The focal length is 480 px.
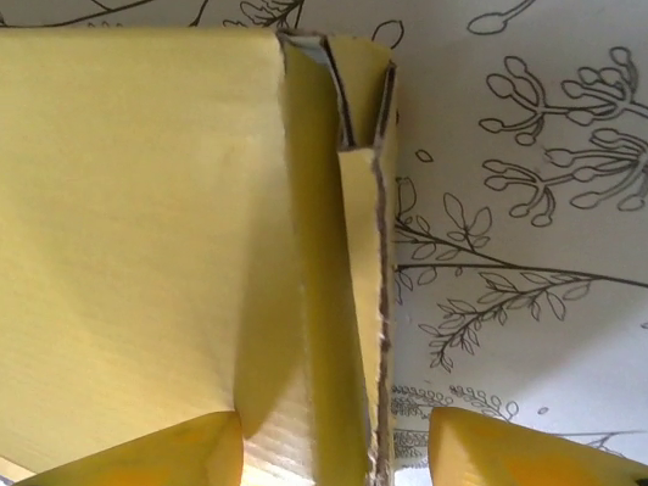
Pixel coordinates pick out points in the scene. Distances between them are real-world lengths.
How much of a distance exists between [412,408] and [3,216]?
0.109 meters

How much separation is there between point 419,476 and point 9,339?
4.92 inches

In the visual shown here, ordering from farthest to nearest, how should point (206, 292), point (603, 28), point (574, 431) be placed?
1. point (574, 431)
2. point (206, 292)
3. point (603, 28)

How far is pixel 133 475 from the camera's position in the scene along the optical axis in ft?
0.231

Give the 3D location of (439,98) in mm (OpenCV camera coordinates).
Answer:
(20, -25, 81)

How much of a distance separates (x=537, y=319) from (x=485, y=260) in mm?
17

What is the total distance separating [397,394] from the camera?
0.419 ft

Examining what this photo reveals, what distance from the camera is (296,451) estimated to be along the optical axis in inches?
3.88

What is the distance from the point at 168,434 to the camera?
0.079 m

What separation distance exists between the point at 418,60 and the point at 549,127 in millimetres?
24

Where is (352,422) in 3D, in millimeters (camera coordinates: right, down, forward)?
(6, 38, 101)

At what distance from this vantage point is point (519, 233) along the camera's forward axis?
88 millimetres

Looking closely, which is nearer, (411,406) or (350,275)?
(350,275)

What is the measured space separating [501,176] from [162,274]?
0.065 metres

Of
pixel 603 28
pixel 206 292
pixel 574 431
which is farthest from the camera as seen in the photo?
pixel 574 431

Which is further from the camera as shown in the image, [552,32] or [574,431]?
[574,431]

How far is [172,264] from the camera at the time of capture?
88 mm

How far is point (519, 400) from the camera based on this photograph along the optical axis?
0.111 metres

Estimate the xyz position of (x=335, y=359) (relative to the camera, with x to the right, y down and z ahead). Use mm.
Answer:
(2, 22, 90)

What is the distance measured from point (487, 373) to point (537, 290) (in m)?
0.027

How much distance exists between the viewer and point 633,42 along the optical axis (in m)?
0.066

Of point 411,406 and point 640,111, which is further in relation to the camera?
point 411,406

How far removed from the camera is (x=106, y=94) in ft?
0.245
